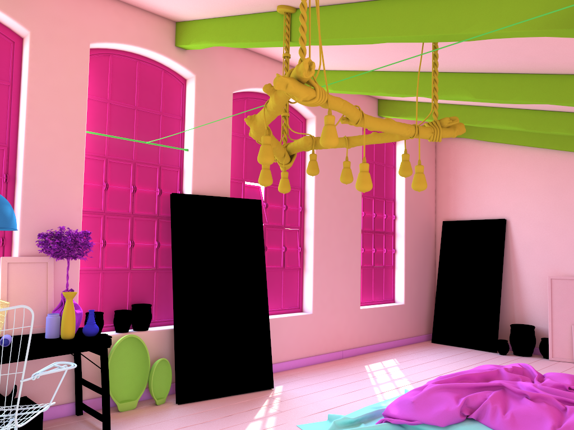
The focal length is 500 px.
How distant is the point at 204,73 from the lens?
5.85m

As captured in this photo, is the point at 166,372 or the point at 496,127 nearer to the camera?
the point at 166,372

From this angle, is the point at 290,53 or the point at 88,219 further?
the point at 290,53

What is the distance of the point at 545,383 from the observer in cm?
453

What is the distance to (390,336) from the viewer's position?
326 inches

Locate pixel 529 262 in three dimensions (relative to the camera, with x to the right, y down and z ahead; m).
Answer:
(3.98, 0.69, 8.14)

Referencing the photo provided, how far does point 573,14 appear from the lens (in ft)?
8.60

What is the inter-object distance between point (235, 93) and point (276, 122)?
785 mm

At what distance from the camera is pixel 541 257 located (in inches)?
315

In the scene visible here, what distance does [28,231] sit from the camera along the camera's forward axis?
4.47 m

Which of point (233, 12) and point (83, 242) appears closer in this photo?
point (83, 242)

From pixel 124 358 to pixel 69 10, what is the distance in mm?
3448

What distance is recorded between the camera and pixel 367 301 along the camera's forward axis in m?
8.24

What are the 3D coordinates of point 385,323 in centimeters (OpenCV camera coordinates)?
(162, 170, 819)

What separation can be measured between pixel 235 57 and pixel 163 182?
1.84 m

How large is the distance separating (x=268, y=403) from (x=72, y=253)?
247 cm

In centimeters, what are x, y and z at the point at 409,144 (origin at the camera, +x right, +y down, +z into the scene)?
(218, -137, 886)

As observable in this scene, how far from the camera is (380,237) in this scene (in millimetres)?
8526

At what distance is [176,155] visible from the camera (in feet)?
19.0

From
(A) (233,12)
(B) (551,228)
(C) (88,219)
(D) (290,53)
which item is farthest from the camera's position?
(B) (551,228)

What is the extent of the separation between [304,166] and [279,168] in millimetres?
491

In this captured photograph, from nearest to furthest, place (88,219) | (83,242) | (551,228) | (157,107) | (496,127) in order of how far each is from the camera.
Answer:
(83,242) < (88,219) < (157,107) < (496,127) < (551,228)

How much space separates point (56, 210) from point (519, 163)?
7156mm
